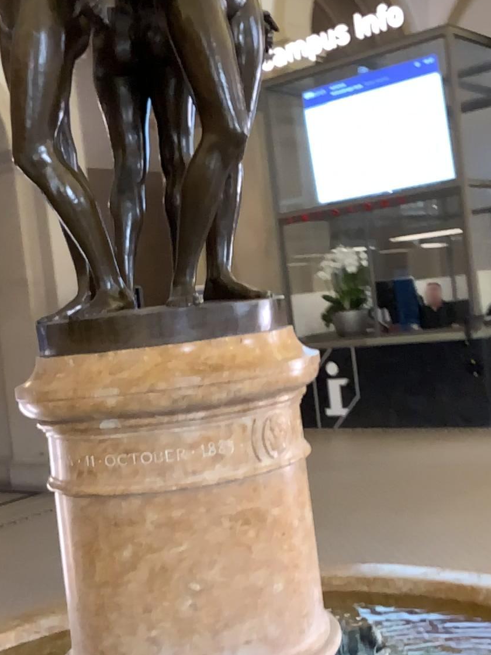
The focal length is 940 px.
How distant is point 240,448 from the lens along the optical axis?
1501 millimetres

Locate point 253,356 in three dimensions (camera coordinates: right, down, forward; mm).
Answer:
(13, 46, 1481)

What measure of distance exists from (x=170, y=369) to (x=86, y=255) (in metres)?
0.29

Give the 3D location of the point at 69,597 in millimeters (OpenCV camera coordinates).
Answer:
(-293, 450, 1570)

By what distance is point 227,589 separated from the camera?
4.88 ft

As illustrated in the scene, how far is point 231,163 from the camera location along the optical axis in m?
1.55

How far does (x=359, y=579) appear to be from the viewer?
248cm

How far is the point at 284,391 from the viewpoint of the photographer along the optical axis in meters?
1.54

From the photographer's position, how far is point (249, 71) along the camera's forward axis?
1557 millimetres

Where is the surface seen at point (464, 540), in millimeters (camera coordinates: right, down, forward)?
(651, 634, 2794)

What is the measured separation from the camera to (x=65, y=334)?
1544mm

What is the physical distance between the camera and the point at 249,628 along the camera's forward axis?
150cm

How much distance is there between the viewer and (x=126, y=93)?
1784mm

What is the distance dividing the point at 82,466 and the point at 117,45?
80 centimetres
